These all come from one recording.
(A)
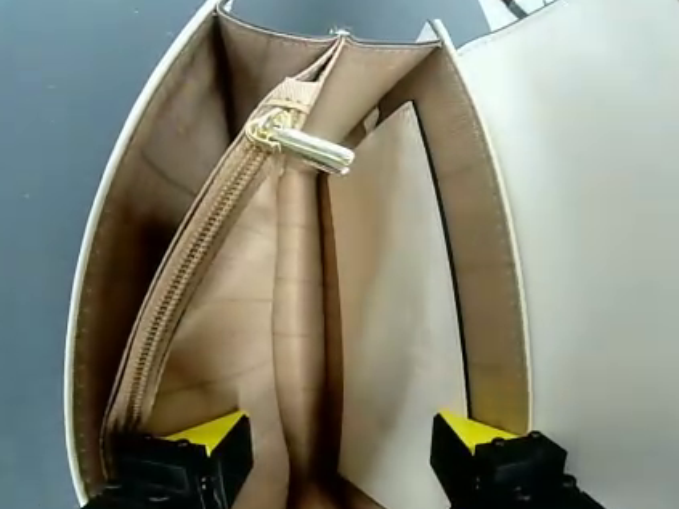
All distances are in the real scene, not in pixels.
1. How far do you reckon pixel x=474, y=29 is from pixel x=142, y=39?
approx. 15.4 inches
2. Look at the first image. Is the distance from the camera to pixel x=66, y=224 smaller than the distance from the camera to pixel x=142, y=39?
yes
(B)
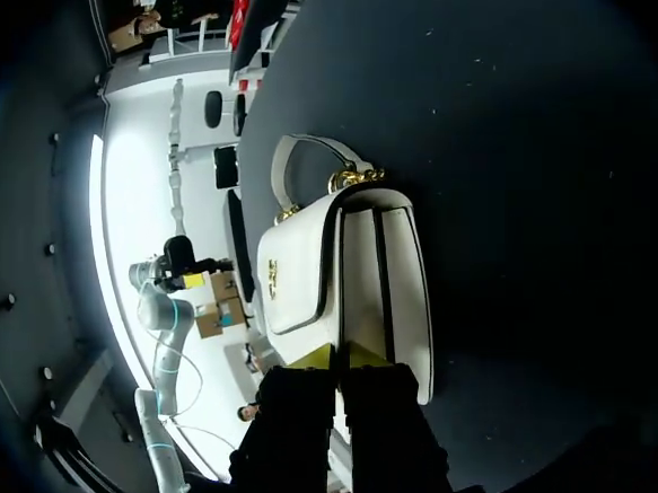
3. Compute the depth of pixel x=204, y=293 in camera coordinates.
approx. 98.6 inches
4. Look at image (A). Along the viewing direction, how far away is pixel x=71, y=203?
approx. 5.1 inches
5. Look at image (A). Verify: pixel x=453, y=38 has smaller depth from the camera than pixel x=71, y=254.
no
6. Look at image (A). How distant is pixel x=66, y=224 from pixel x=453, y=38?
approx. 15.7 inches
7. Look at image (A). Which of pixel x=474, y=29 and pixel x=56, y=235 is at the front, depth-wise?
pixel x=56, y=235
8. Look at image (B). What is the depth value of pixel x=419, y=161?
approx. 4.4 inches
